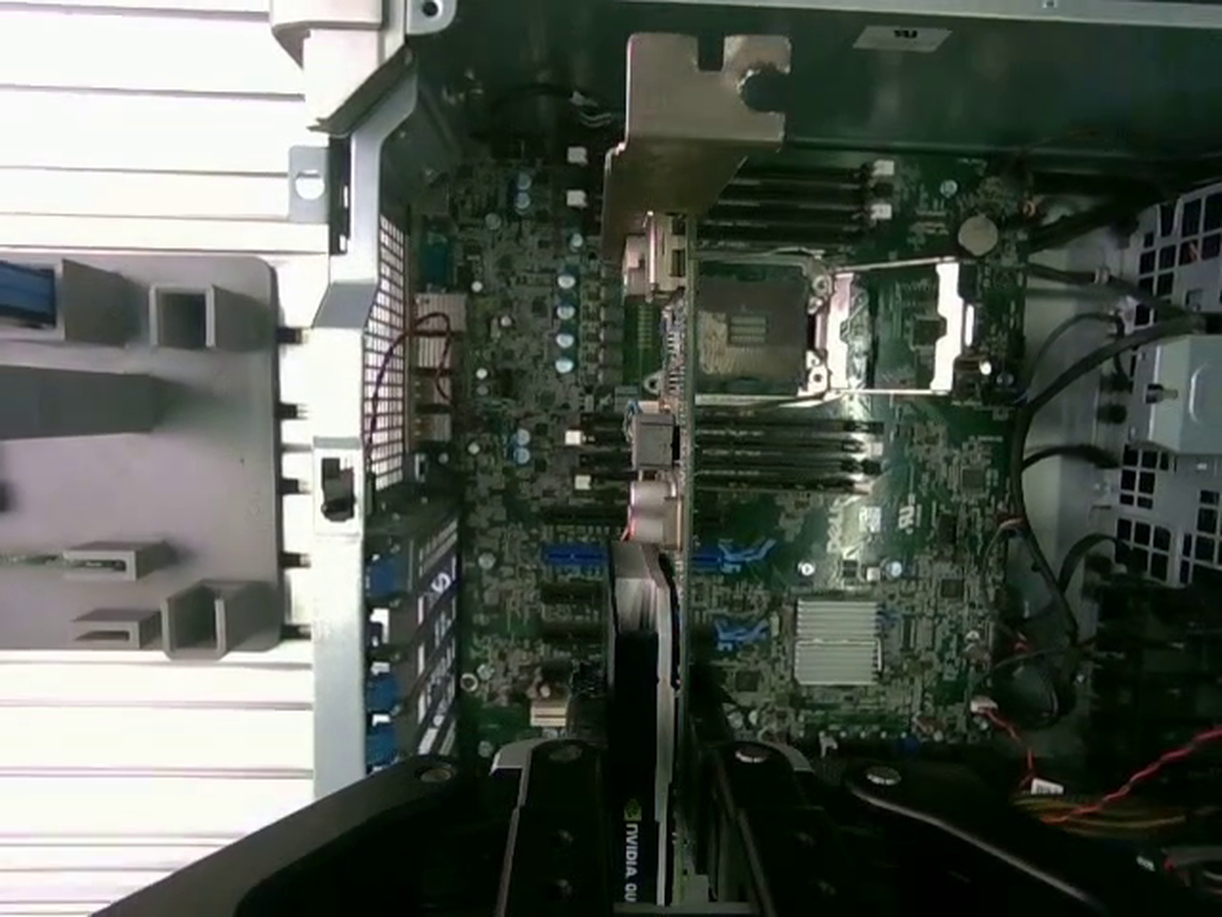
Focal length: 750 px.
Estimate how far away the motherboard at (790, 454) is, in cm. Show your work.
True size ≈ 28.5 cm
Endpoints: (453, 459), (1004, 451)
Size in pixels = √((1004 − 453)² + (459 − 451)²) = 551 px
Depth = focal length × true size ÷ size in pixels = 750 × 28.5 ÷ 551 = 38.8 cm
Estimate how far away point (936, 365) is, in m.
0.338
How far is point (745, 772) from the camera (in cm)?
10.2
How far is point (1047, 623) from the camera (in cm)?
39.2
